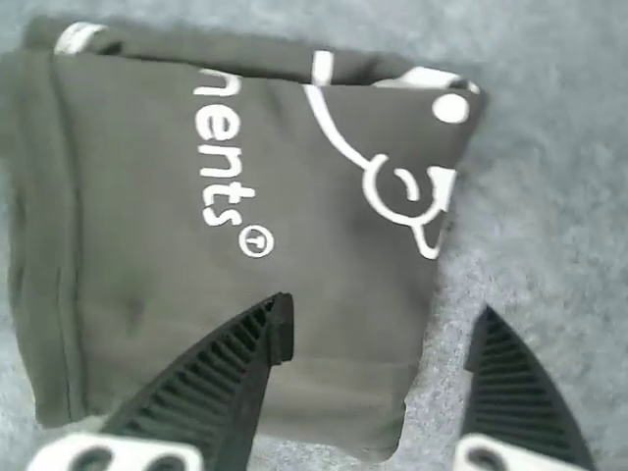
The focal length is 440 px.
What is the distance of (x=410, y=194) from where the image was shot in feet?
0.534

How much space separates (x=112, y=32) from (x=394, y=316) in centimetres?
15.6

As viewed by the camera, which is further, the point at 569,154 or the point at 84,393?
the point at 84,393

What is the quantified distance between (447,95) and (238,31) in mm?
81

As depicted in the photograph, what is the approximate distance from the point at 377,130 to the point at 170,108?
7.9 centimetres

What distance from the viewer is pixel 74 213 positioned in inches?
6.94

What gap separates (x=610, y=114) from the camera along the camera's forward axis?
17.1 centimetres

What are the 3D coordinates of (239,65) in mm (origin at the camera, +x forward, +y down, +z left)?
(169, -65, 32)

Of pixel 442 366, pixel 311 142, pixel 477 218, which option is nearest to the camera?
pixel 311 142

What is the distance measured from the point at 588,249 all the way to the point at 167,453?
0.593 ft

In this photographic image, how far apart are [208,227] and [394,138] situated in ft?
0.268

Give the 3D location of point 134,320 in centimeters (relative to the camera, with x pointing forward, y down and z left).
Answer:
(18.9, 3.6, 8.1)

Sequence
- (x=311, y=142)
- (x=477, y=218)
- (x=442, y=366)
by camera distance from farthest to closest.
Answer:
1. (x=442, y=366)
2. (x=477, y=218)
3. (x=311, y=142)

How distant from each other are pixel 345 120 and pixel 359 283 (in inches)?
2.46

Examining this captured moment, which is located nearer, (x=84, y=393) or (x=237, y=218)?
(x=237, y=218)

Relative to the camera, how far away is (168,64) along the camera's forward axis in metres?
0.165

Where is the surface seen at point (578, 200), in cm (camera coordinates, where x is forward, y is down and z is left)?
(18.1, -1.4, -10.4)

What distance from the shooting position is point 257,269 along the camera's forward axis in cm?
17.8

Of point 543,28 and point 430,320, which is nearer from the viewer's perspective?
point 543,28

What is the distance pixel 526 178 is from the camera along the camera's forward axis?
0.587ft

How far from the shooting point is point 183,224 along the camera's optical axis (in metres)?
0.179

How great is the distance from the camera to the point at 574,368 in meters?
0.204

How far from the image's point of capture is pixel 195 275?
18.2 cm
